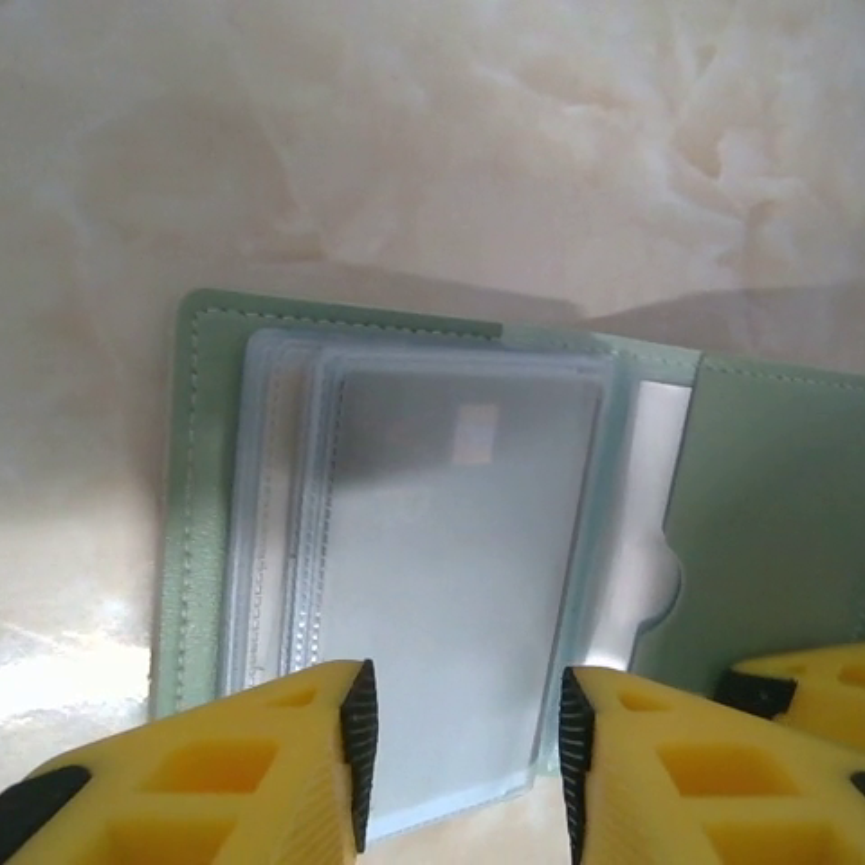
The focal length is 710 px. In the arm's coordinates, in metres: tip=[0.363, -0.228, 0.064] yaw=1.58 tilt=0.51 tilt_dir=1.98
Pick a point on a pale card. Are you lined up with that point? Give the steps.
Pale card: pixel (467, 577)
Spot straight below the gripper: (362, 571)
Offset right in the picture: about 0.021 m
Offset up in the picture: about -0.005 m
Picture right, in the arm's axes = (cos(yaw), sin(yaw)) = (cos(1.58), sin(1.58)) = (-0.009, 1.000)
Picture up, in the arm's axes = (-sin(yaw), cos(yaw)) = (-1.000, -0.009)
Move = offset right * picture right + offset up * picture up = 0.021 * (-0.009, 1.000) + (-0.005) * (-1.000, -0.009) = (0.005, 0.021) m
New position = tip + move = (0.363, -0.228) + (0.005, 0.021) = (0.368, -0.207) m
Length of the move = sqrt(0.005^2 + 0.021^2) = 0.022 m
Lined up (within 0.02 m)? 0.022 >= 0.02, so no
